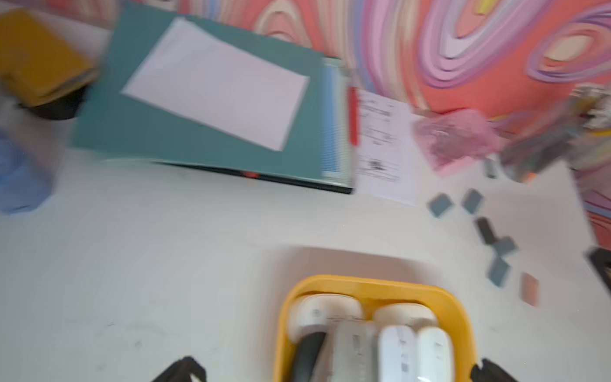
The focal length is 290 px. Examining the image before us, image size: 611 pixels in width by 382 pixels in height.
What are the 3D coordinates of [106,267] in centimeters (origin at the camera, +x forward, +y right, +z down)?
(35.0, -22.3, 8.2)

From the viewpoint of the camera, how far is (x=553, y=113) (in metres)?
0.51

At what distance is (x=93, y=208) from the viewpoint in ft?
1.24

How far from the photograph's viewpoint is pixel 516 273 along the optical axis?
456 mm

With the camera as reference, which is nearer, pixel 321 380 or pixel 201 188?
pixel 321 380

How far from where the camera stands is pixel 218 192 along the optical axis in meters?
0.42

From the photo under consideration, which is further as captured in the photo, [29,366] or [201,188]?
[201,188]

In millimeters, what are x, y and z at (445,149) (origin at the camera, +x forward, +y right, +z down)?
(530, 263, -71)

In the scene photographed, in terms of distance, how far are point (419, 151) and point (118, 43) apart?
49.5 centimetres

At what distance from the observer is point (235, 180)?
0.43m

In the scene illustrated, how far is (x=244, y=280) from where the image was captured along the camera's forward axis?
0.37 m

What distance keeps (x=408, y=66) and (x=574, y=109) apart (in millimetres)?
290

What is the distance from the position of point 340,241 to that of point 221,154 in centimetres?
19.8

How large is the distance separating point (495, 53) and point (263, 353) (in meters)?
0.60

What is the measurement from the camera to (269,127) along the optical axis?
436mm

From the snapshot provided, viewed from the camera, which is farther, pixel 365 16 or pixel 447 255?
pixel 365 16

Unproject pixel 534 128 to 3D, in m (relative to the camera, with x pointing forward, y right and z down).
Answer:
(0.537, 0.445, -0.113)

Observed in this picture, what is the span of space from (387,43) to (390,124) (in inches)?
5.06

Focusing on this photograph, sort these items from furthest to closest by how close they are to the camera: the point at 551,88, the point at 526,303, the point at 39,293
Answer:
the point at 551,88 > the point at 526,303 > the point at 39,293

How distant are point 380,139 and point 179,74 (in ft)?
1.07

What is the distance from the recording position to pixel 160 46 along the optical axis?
46.3 centimetres

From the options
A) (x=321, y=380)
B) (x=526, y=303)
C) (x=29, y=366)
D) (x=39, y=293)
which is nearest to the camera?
(x=321, y=380)

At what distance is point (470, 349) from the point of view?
33.4 cm
